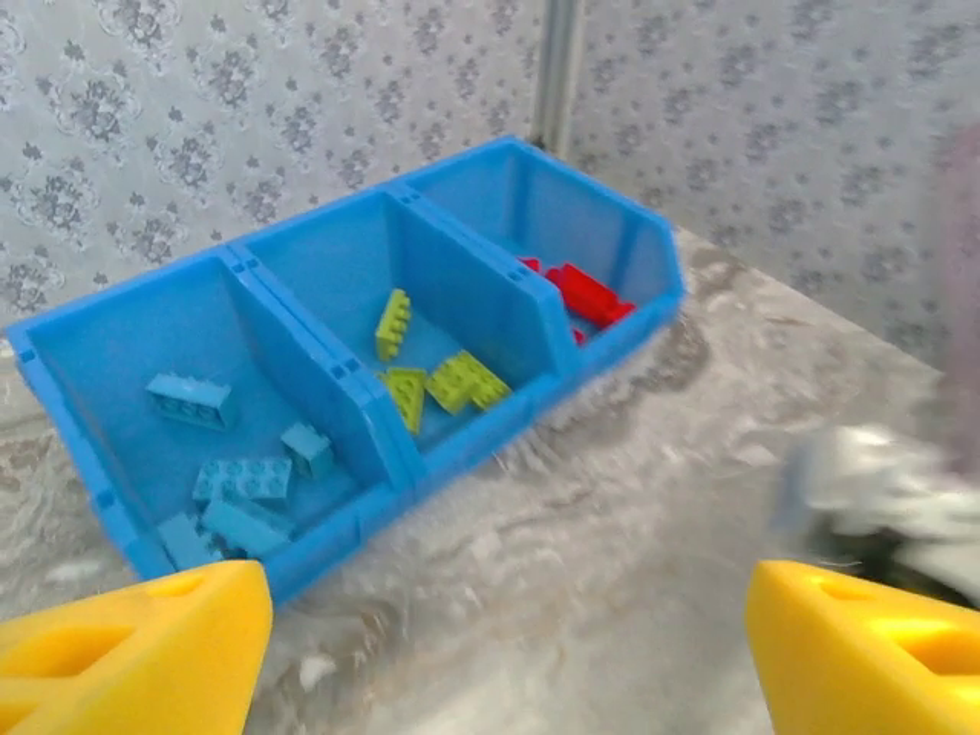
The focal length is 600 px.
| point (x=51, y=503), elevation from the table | 0.0 centimetres |
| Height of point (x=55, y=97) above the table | 17.8 centimetres |
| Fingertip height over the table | 30.3 centimetres |
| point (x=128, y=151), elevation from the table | 12.3 centimetres |
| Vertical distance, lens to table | 39.4 centimetres |
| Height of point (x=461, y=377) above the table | 2.9 centimetres |
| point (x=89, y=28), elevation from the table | 22.0 centimetres |
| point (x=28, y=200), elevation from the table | 10.6 centimetres |
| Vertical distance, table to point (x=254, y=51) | 17.9 centimetres |
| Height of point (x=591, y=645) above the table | 0.0 centimetres |
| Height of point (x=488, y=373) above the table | 1.6 centimetres |
